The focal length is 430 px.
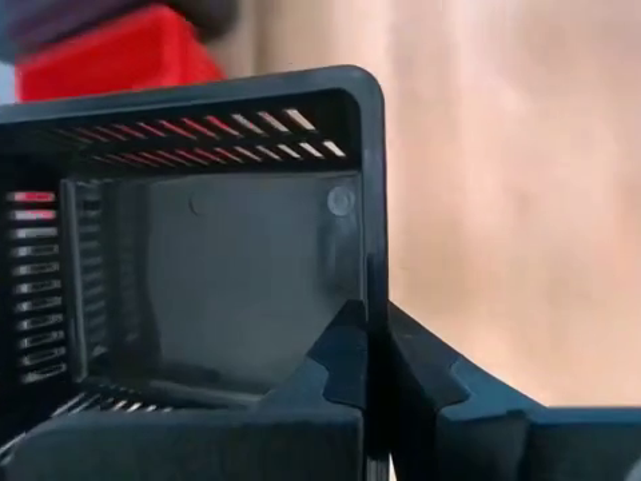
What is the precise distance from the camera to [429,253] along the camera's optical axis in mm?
308

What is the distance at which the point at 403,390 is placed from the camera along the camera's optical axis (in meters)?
0.075

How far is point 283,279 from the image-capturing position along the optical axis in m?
0.162

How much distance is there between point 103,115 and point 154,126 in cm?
1.3

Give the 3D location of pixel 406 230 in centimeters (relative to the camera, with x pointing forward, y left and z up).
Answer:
(31.6, -6.3, 0.7)

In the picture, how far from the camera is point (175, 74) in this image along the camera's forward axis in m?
0.276

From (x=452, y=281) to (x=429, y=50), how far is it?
0.550 ft

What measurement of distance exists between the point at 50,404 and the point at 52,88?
0.874 feet

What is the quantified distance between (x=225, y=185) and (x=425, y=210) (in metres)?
0.180

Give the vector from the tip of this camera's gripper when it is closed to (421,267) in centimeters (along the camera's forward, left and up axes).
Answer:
(20.1, -5.8, 0.0)

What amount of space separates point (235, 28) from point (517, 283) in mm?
279

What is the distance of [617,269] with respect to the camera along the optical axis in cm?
25.4

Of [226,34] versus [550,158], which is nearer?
[550,158]

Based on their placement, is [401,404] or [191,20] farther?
[191,20]

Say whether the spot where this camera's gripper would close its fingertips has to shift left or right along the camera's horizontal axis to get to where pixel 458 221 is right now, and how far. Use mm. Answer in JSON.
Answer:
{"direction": "right", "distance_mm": 82}

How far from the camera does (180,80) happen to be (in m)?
0.276

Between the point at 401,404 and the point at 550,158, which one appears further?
the point at 550,158

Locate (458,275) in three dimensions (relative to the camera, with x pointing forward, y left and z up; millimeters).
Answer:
(298, -97, -25)

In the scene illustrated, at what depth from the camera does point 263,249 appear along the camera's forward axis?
16.4 centimetres

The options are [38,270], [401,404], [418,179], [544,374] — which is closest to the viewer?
[401,404]

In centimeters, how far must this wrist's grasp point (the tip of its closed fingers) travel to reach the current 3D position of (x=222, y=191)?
9.0

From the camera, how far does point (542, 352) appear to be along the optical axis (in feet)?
0.892

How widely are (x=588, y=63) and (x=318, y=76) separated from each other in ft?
0.840

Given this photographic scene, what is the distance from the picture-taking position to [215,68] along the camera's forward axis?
32.9cm

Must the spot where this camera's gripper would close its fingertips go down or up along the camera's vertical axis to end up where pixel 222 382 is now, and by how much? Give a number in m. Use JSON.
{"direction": "down", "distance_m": 0.036}

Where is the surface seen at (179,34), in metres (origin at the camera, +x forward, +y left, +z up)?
(0.280, 0.090, 0.132)

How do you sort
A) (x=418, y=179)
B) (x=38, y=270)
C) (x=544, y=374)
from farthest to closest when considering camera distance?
(x=418, y=179) > (x=544, y=374) > (x=38, y=270)
